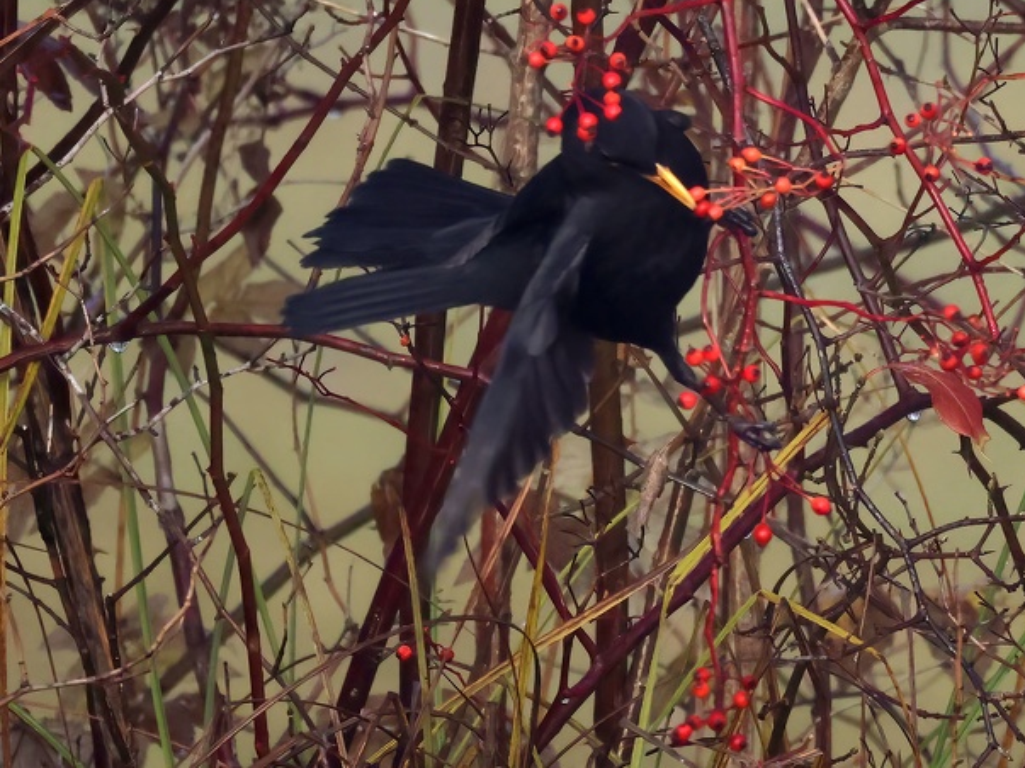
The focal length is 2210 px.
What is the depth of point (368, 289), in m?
0.84
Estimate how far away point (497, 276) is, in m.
0.88
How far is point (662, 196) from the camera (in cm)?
87.0
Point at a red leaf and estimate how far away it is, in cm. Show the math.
Pixel: (951, 400)
Edge pixels: (913, 364), (988, 437)
Size in pixels = √((988 - 913)² + (437 - 364)²) = 105 px
Real size ≈ 4.5 cm
Depth = focal length · real size / size in pixels = 2210 · 4.5 / 105 = 94.7 cm
